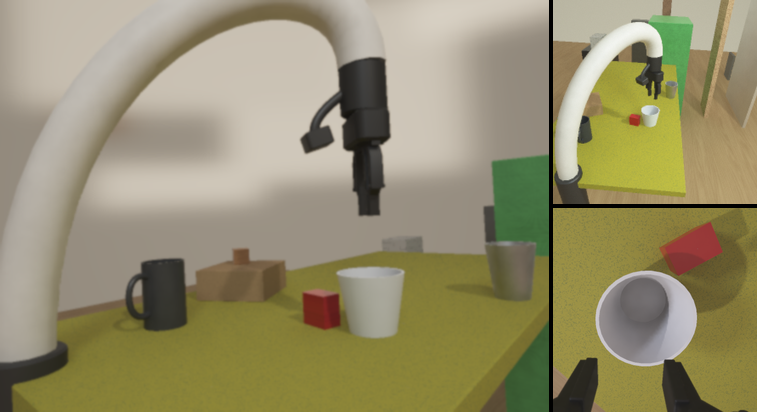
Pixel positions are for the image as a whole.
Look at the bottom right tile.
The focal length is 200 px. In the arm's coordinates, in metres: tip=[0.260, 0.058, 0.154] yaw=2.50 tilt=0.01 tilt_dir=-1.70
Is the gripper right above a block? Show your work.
Block: pixel (691, 248)
Spot straight below the gripper: (632, 300)
Offset right in the image ≈ 0.053 m
Offset up in the image ≈ 0.061 m
Image right, in the arm's axes = (cos(yaw), sin(yaw)) = (cos(2.50), sin(2.50)) = (-0.801, 0.598)
Image up, in the arm's axes = (-sin(yaw), cos(yaw)) = (-0.598, -0.801)
Move = offset right · image right + offset up · image up = 0.053 · (-0.801, 0.598) + 0.061 · (-0.598, -0.801) = (-0.079, -0.017) m
Goal = tip + move = (0.260, 0.058) + (-0.079, -0.017) = (0.181, 0.041) m
Distance to move = √((-0.079)² + (-0.017)²) = 0.081 m
Lined up (within 0.02 m)? 0.081 ≥ 0.02, so no
